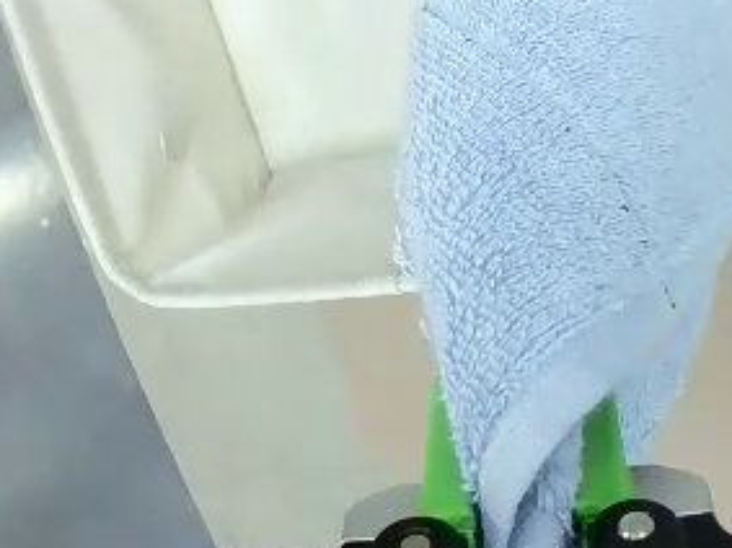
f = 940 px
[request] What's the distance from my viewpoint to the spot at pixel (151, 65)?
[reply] 43.2 centimeters
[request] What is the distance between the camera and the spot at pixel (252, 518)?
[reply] 210.3 centimeters
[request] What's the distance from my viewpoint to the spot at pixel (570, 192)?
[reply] 12.8 centimeters
